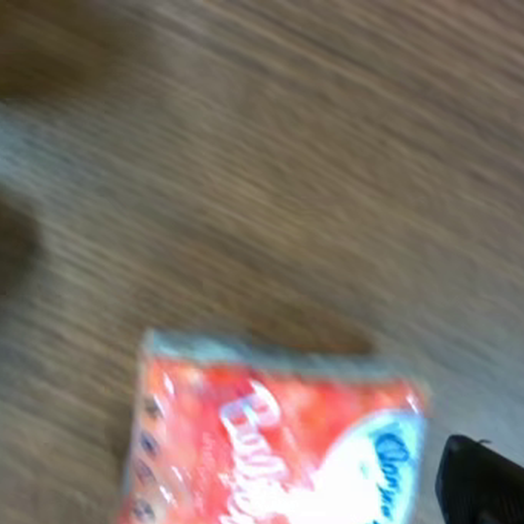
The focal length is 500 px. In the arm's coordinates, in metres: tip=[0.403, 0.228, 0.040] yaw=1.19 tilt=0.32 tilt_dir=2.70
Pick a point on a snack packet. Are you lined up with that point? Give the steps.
Snack packet: at (275, 438)
Where the gripper would land: (196, 420)
Error right in the image: about 0.018 m
Error up in the image: about -0.004 m
Image right, in the arm's axes = (cos(yaw), sin(yaw)) = (cos(1.19), sin(1.19)) = (0.372, 0.928)
Image up, in the arm's axes = (-sin(yaw), cos(yaw)) = (-0.928, 0.372)
Move = error right * image right + error up * image up = 0.018 * (0.372, 0.928) + (-0.004) * (-0.928, 0.372) = (0.010, 0.015) m
New position = tip + move = (0.403, 0.228) + (0.010, 0.015) = (0.413, 0.243) m
Length of the move = sqrt(0.010^2 + 0.015^2) = 0.018 m
Lined up (within 0.02 m)? 0.018 < 0.02, so yes
